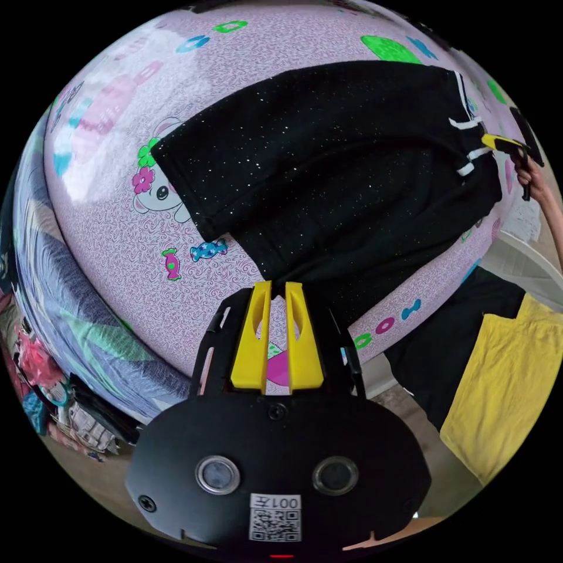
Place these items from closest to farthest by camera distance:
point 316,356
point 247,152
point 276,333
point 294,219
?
1. point 316,356
2. point 247,152
3. point 294,219
4. point 276,333

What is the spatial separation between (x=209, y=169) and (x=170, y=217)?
7.3 centimetres

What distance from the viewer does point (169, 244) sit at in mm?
171

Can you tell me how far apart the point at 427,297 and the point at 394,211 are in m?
0.220

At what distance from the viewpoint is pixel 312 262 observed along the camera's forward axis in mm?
196

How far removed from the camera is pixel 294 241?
18.2cm

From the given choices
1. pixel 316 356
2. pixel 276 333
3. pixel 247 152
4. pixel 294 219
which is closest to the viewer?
pixel 316 356

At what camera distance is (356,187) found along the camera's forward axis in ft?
0.513

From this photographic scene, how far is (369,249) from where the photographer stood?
191 millimetres

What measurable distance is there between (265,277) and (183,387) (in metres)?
0.292

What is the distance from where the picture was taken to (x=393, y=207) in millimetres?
170

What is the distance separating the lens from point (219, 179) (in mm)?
134

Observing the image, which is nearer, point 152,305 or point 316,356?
point 316,356

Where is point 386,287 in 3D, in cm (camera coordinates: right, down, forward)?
(16.0, 0.0, 22.7)

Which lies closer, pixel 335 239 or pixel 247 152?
pixel 247 152

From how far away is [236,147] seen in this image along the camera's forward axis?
0.398 feet

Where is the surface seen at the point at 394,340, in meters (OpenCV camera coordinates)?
(0.257, 0.123, 0.318)

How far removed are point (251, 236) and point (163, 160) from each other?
0.130 m

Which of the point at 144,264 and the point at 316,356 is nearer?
the point at 316,356

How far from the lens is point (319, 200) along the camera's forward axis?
0.163 metres

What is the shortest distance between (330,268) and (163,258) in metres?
0.213

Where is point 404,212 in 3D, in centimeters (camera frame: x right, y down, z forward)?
(16.0, -9.9, 17.1)

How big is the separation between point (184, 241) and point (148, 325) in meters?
0.177
